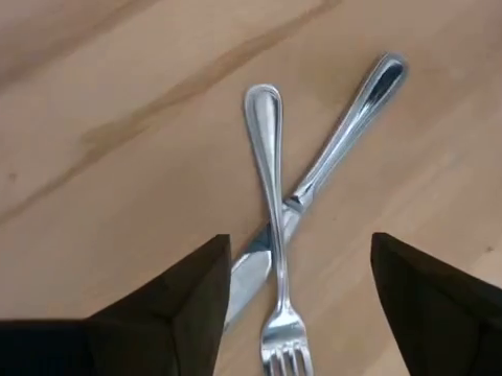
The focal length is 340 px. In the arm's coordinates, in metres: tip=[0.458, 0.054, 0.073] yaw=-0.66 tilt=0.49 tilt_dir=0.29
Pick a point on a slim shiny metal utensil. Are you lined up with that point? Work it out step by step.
Slim shiny metal utensil: at (251, 267)
Going straight down, the gripper lands at: (245, 229)
Offset right in the picture ≈ 0.004 m
Offset up in the picture ≈ -0.021 m
Picture right, in the arm's axes = (cos(yaw), sin(yaw)) = (cos(-0.66), sin(-0.66)) = (0.790, -0.613)
Picture up, in the arm's axes = (-sin(yaw), cos(yaw)) = (0.613, 0.790)
Move = offset right × picture right + offset up × picture up = 0.004 × (0.790, -0.613) + (-0.021) × (0.613, 0.790) = (-0.010, -0.019) m
Goal = tip + move = (0.458, 0.054) + (-0.010, -0.019) = (0.448, 0.035) m
Distance to move = √((-0.010)² + (-0.019)²) = 0.021 m
Lined up (within 0.02 m)? 0.021 ≥ 0.02, so no
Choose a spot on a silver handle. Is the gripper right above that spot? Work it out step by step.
Silver handle: at (384, 79)
Going straight down, the gripper lands at: (245, 229)
Offset right in the picture ≈ 0.081 m
Offset up in the picture ≈ 0.086 m
Picture right, in the arm's axes = (cos(yaw), sin(yaw)) = (cos(-0.66), sin(-0.66)) = (0.790, -0.613)
Picture up, in the arm's axes = (-sin(yaw), cos(yaw)) = (0.613, 0.790)
Move = offset right × picture right + offset up × picture up = 0.081 × (0.790, -0.613) + 0.086 × (0.613, 0.790) = (0.117, 0.018) m
Goal = tip + move = (0.458, 0.054) + (0.117, 0.018) = (0.575, 0.072) m
Distance to move = √(0.117² + 0.018²) = 0.118 m
Lined up (within 0.02 m)? 0.118 ≥ 0.02, so no
